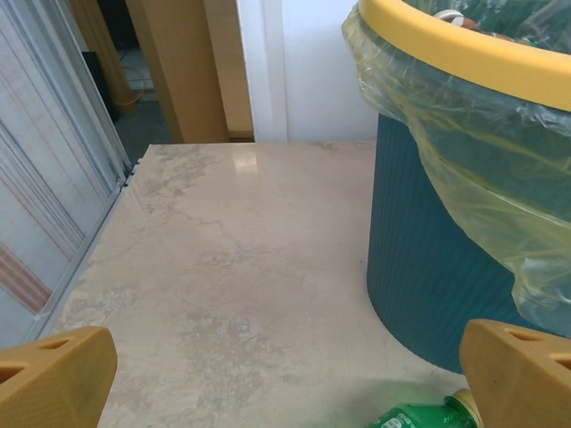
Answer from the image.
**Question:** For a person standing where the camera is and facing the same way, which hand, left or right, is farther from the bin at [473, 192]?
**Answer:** left

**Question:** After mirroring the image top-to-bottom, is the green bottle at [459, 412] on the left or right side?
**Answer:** right

